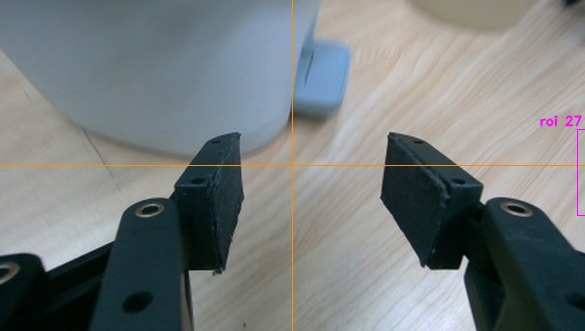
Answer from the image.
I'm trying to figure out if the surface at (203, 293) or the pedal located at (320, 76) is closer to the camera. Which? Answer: surface at (203, 293)
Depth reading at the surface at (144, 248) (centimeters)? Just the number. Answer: 6.1
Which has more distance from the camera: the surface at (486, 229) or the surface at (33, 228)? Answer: surface at (33, 228)
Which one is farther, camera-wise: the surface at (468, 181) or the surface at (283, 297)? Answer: surface at (283, 297)
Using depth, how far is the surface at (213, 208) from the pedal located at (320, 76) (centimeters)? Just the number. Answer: 15.9
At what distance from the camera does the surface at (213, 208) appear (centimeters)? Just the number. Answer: 7.7
